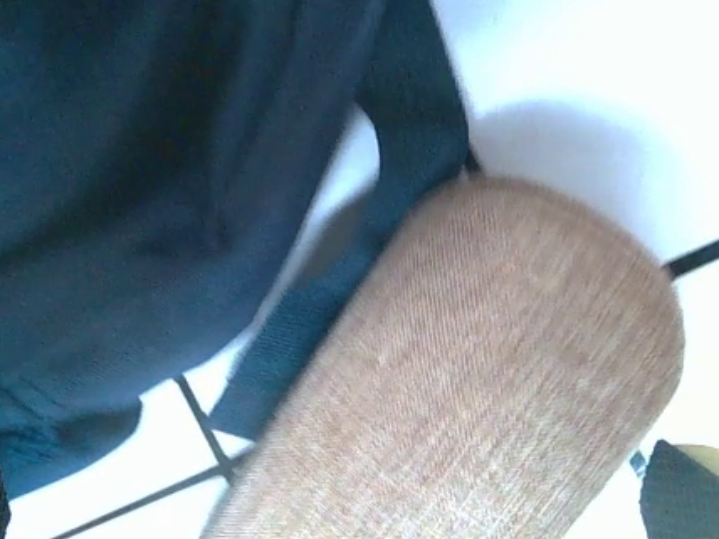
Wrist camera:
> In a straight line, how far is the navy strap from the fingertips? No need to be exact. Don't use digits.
Three inches.
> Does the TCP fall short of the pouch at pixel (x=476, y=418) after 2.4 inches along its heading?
No.
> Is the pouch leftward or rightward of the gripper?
Right.
